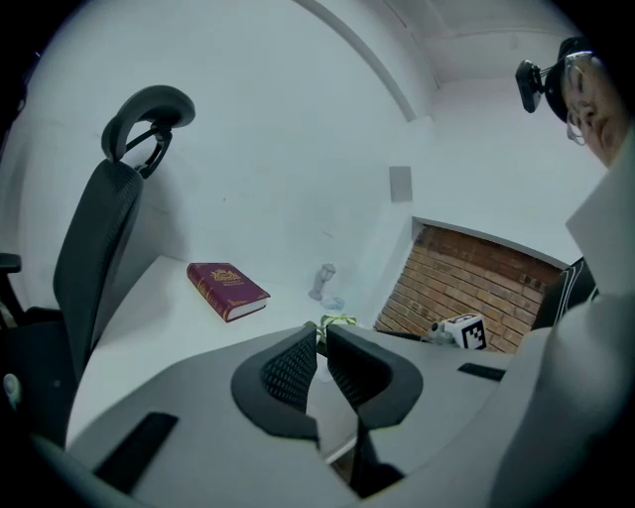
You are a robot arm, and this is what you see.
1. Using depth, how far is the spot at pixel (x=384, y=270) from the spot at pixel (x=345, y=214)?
roughly 39.5 cm
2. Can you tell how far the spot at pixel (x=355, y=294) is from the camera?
roughly 90.5 cm
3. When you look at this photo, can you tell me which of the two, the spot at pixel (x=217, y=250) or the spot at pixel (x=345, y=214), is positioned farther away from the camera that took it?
the spot at pixel (x=345, y=214)
